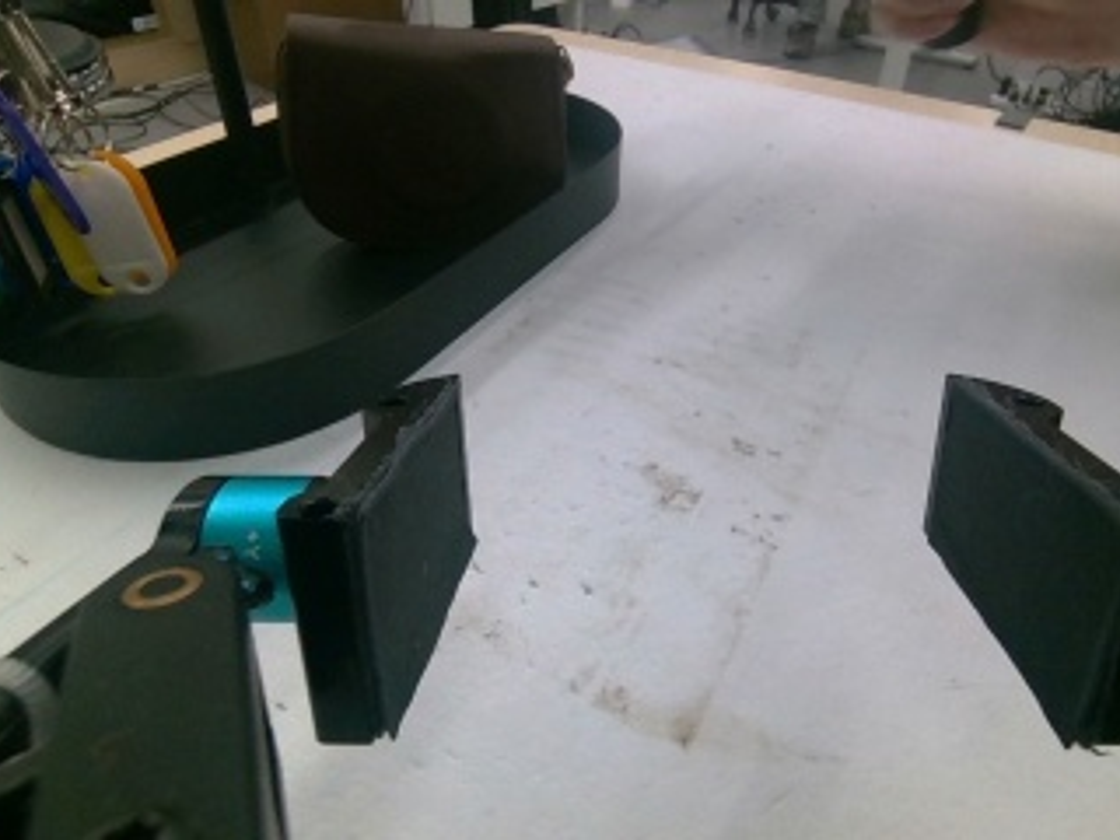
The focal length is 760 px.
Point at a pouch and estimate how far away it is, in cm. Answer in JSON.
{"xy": [418, 106], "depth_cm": 28.2}
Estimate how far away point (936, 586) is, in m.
0.203
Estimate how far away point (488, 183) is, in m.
0.310
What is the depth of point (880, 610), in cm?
19.6
